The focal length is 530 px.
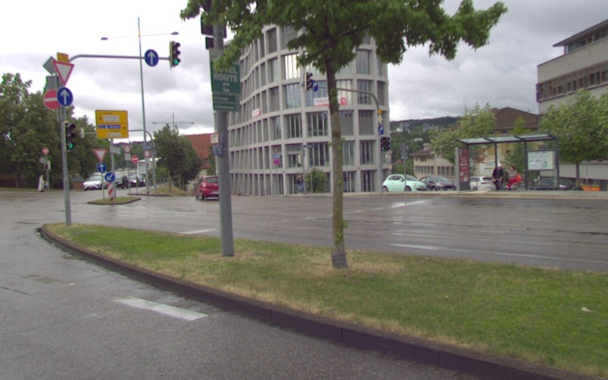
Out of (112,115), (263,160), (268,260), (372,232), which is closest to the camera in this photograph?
(268,260)

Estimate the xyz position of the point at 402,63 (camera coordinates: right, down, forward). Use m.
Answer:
(1.65, -2.06, 9.01)

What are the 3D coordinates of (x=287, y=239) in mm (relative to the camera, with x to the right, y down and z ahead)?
(-412, 1207, 13309)

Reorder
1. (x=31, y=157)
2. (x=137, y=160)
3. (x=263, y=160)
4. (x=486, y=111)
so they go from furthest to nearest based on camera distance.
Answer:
(x=263, y=160), (x=31, y=157), (x=137, y=160), (x=486, y=111)

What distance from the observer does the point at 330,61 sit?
7800 millimetres

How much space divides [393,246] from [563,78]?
4885cm

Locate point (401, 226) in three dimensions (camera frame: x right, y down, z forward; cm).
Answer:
(286, 105, 1601)

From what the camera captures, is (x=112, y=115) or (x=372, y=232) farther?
(x=112, y=115)

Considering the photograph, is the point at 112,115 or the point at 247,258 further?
the point at 112,115

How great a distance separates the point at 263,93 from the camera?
7154cm

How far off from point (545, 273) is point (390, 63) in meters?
3.84

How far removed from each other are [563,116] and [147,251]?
99.7 feet

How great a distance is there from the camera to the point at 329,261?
8.98 meters

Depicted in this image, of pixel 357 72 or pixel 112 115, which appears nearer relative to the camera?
pixel 112 115

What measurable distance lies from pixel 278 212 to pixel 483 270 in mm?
15141

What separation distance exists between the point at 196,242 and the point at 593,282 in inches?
307

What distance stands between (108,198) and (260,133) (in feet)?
150

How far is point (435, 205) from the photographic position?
24.8 m

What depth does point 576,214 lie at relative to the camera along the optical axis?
1858 cm

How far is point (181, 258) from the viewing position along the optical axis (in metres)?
9.45

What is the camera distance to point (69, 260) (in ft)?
34.4

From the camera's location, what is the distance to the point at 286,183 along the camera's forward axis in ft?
219

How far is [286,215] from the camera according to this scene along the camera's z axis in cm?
2123
